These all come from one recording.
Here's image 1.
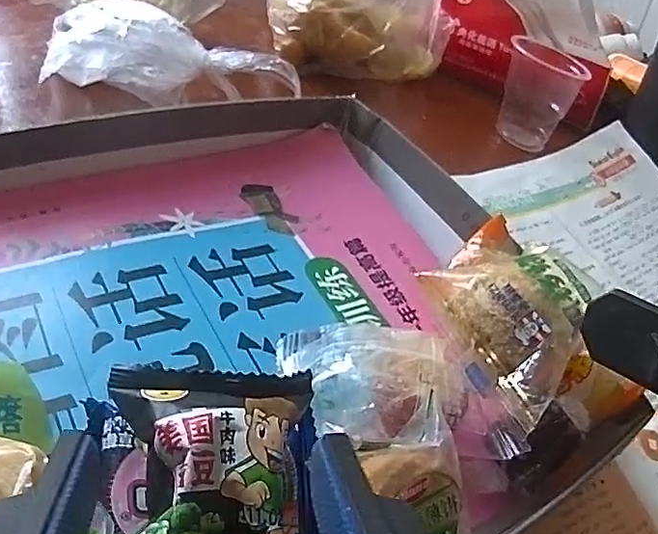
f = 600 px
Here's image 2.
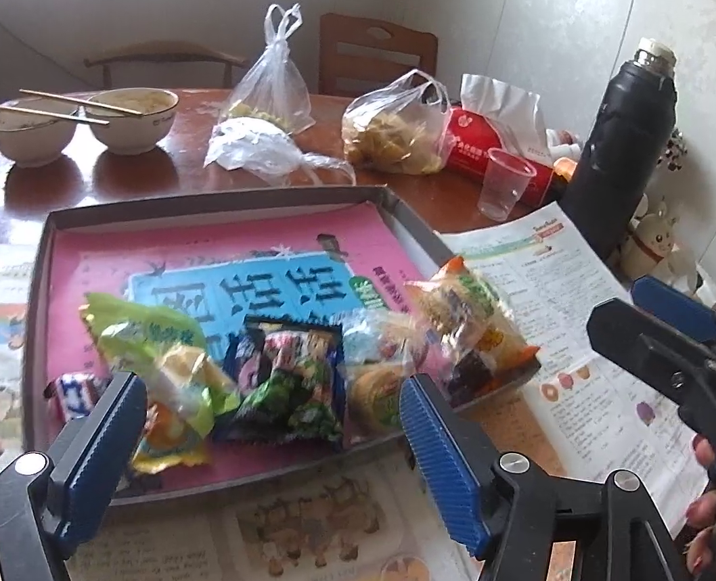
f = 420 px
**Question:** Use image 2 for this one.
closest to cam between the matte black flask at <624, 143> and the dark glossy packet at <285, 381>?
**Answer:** the dark glossy packet

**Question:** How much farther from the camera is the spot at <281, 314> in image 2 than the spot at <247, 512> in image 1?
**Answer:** 0.16 m

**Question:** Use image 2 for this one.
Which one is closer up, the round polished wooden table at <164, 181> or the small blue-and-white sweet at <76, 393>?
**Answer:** the small blue-and-white sweet

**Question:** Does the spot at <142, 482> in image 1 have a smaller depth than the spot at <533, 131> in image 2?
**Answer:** yes

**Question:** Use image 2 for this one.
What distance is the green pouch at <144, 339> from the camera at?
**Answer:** 0.19 m

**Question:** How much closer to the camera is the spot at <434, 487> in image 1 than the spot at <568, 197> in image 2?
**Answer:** 0.34 m

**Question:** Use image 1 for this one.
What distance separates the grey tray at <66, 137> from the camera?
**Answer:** 0.25 m

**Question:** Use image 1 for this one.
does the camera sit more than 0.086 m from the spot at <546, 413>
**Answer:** yes

